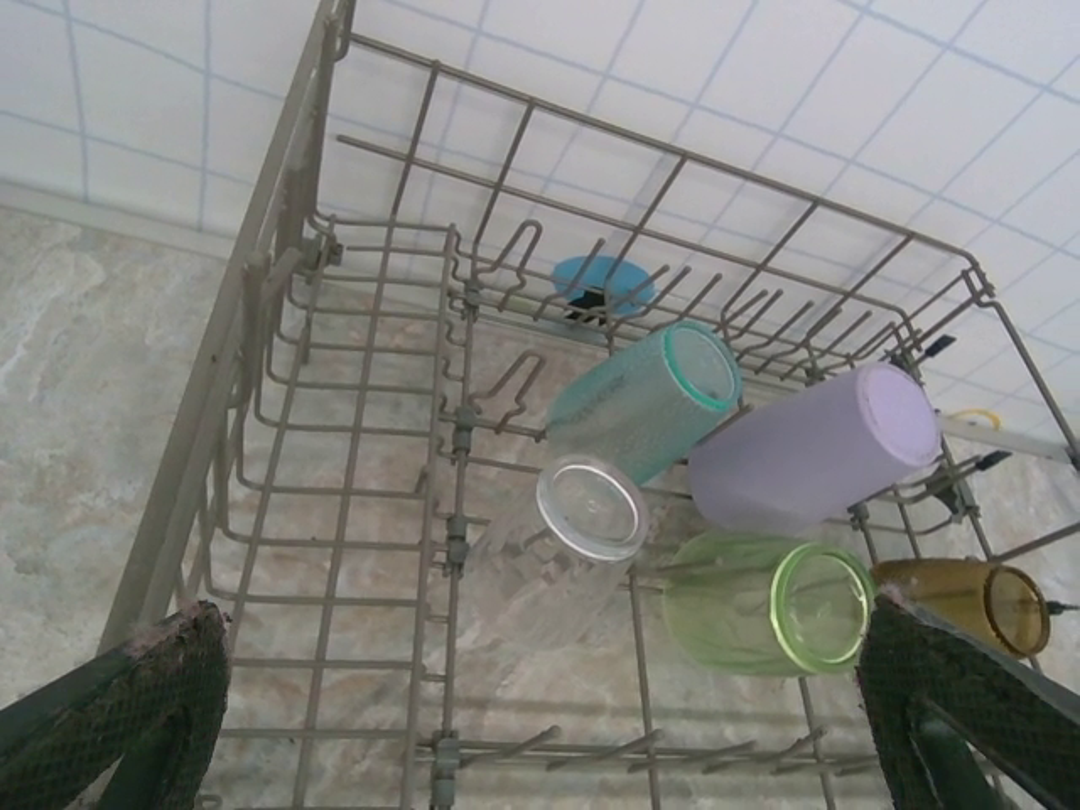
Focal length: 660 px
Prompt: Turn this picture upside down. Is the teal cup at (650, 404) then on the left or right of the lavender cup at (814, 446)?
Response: Right.

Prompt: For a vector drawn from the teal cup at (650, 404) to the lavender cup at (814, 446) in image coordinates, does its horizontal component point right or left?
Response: Right.

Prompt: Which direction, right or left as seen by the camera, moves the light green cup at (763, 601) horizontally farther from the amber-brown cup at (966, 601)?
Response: Left.

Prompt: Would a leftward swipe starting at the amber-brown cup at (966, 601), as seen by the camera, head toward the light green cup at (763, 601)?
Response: Yes.

